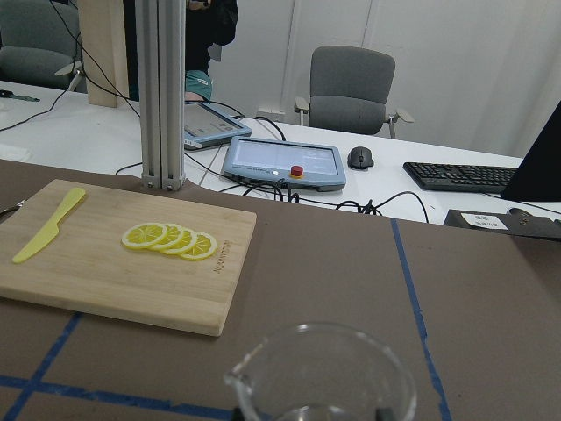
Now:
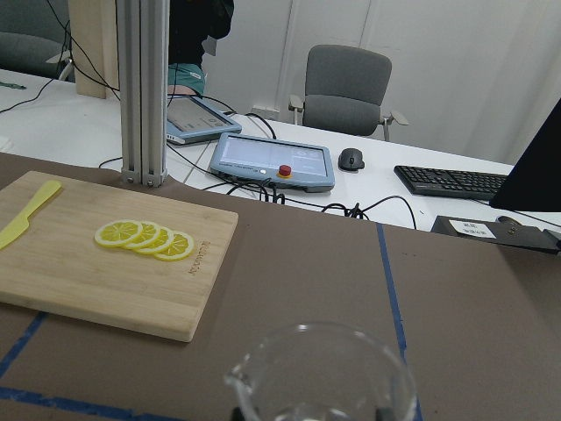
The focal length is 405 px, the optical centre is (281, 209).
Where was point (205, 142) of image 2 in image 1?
[216, 146]
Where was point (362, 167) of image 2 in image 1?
[371, 165]
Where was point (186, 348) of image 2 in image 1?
[216, 342]
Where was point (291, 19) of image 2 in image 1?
[293, 22]
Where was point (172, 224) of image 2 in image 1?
[194, 225]
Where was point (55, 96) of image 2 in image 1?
[68, 106]
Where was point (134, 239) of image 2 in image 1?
[160, 241]
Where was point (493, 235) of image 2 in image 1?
[505, 226]
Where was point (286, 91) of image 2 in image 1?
[291, 93]
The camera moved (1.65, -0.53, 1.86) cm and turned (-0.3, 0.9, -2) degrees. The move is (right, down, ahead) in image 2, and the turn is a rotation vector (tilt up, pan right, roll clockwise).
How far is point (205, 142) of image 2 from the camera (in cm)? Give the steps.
In image 1: (216, 146)
Lens distortion: small
Without the rotation = (216, 146) rotated by (0.3, -0.9, 2) degrees = (212, 141)
Disparity in x = 212 - 205 = 7 px, too small to triangulate
Depth by eye ≈ 110.4 cm
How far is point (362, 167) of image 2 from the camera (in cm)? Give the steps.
In image 1: (371, 165)
Lens distortion: small
Without the rotation = (371, 165) rotated by (0.3, -0.9, 2) degrees = (366, 166)
Disparity in x = 366 - 362 = 4 px, too small to triangulate
Depth by eye ≈ 112.1 cm
